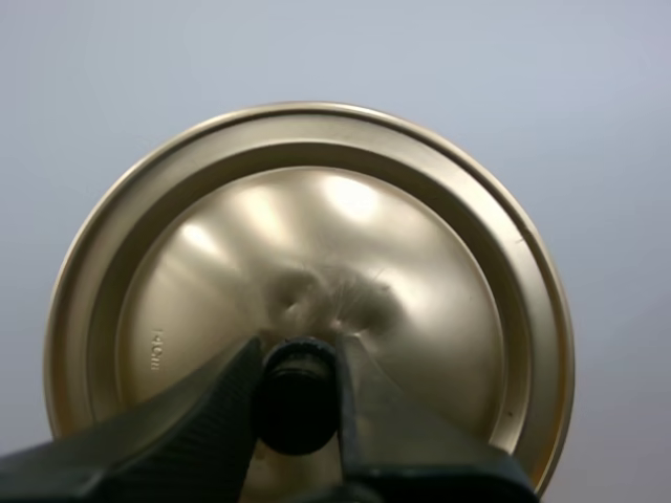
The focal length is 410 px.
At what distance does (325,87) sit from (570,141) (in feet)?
0.909

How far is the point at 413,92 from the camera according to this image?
45.0 cm

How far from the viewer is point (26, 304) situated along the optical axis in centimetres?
42.4

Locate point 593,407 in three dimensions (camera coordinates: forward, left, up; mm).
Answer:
(459, -285, -178)

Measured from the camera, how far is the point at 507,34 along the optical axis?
1.503 ft

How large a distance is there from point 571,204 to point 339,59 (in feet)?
0.986

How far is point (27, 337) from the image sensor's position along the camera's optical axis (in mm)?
423

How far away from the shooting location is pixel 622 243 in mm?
434

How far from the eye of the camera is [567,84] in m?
0.452

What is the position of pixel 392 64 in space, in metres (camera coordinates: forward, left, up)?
(0.452, -0.055, 0.207)

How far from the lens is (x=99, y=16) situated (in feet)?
1.478

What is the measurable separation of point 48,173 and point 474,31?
1.625 ft

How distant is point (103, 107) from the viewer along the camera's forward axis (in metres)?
0.445

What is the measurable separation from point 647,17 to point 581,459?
512mm

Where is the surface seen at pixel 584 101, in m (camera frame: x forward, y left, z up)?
(0.449, -0.269, 0.167)

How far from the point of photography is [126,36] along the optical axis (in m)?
0.451

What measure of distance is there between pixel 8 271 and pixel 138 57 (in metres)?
0.270

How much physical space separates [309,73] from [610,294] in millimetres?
408
